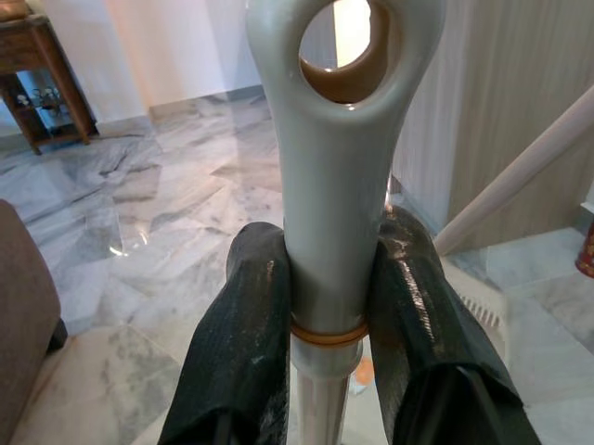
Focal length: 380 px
Find the depth of the broom handle at (338, 185). -> 7 centimetres
whats closer to the camera the spot at (68, 362) or the spot at (168, 251) -> the spot at (68, 362)
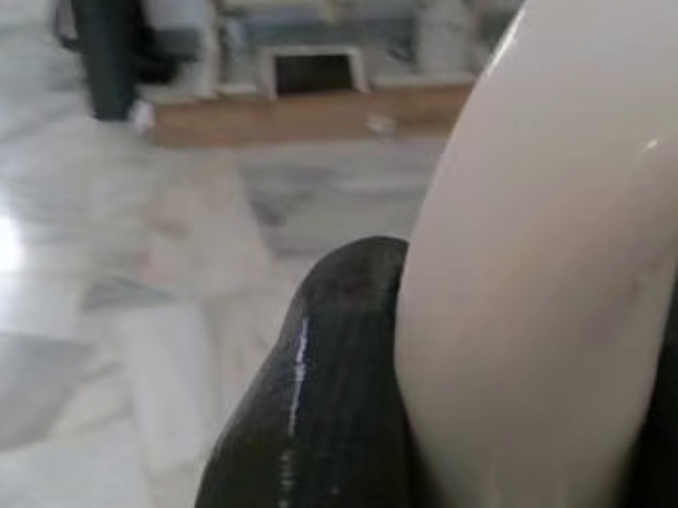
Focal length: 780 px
Find the depth of the spot at (455, 430). -> 6 centimetres
whats closer to the camera the spot at (474, 424) or the spot at (62, 501) -> the spot at (474, 424)
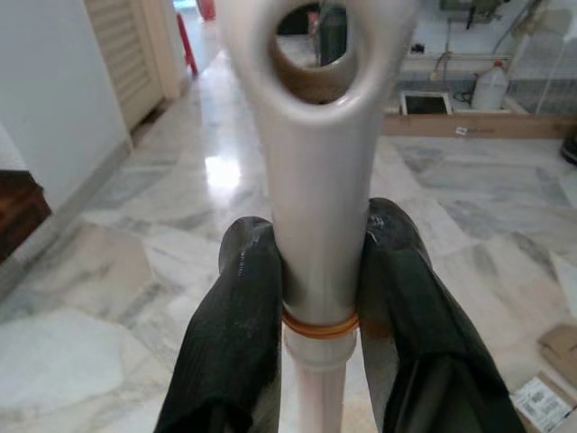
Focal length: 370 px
Find the depth of the white broom handle at (315, 207). -> 7 centimetres
whats closer to the camera the spot at (199, 308) or the spot at (167, 278) -> the spot at (199, 308)
